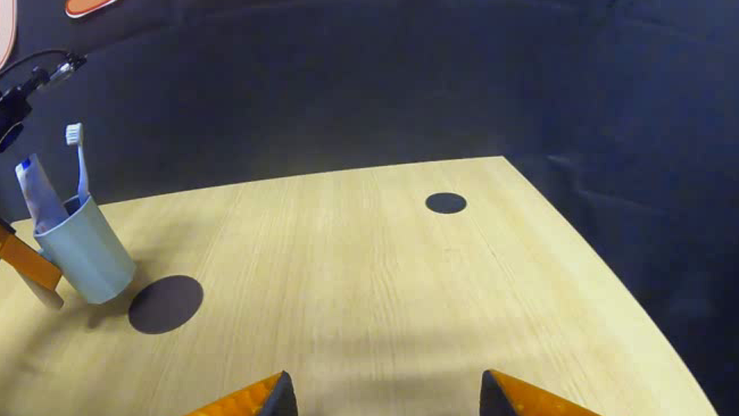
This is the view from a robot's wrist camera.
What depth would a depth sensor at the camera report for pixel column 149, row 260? 17 in
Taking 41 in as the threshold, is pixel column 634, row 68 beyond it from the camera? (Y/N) N
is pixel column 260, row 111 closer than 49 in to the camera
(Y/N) Y
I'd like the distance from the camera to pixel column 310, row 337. 12 in
